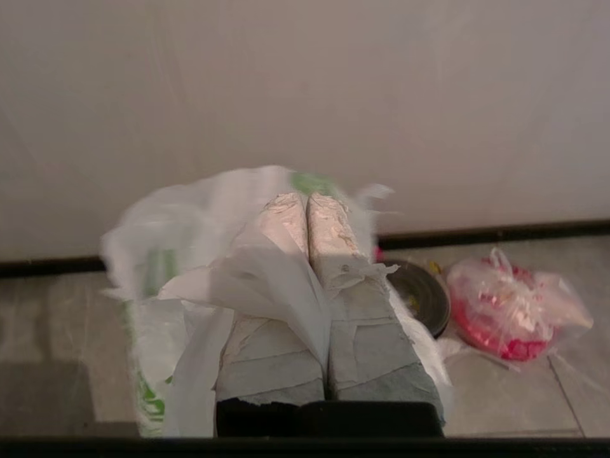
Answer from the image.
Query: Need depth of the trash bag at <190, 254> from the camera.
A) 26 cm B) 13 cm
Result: A
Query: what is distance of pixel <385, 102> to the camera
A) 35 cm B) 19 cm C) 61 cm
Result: C
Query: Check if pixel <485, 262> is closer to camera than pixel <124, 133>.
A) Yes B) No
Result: B
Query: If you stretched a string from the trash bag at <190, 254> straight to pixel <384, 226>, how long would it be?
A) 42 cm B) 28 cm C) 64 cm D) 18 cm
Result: C
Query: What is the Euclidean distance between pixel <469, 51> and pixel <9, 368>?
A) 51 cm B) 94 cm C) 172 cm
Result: B
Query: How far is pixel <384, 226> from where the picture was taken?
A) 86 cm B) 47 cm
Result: A
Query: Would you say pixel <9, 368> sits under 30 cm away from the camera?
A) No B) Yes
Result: A
